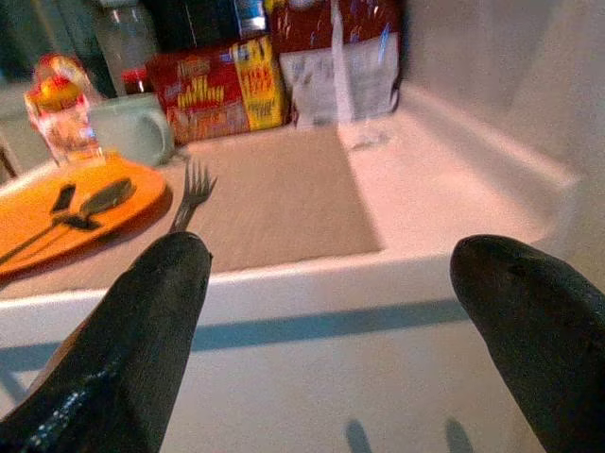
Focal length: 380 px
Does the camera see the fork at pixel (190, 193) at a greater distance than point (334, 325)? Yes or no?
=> Yes.
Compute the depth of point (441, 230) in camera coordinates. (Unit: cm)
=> Its depth is about 23 centimetres.
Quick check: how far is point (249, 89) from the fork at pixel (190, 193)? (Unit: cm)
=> The distance is about 23 centimetres.
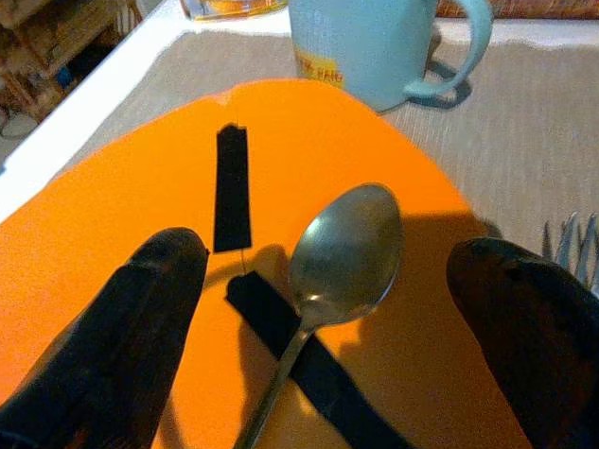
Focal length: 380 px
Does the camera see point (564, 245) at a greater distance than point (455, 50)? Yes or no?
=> No.
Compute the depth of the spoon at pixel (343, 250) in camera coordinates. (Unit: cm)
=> Its depth is about 14 centimetres.
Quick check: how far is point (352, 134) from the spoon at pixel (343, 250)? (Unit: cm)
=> The distance is about 7 centimetres.
